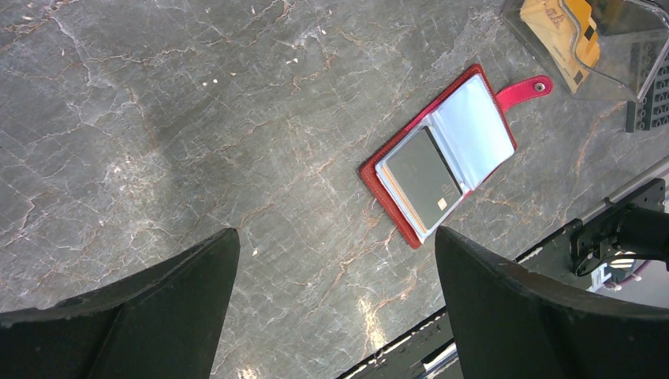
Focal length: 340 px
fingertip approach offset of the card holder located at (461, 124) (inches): 6.7
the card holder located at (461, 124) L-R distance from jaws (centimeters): right 11.7
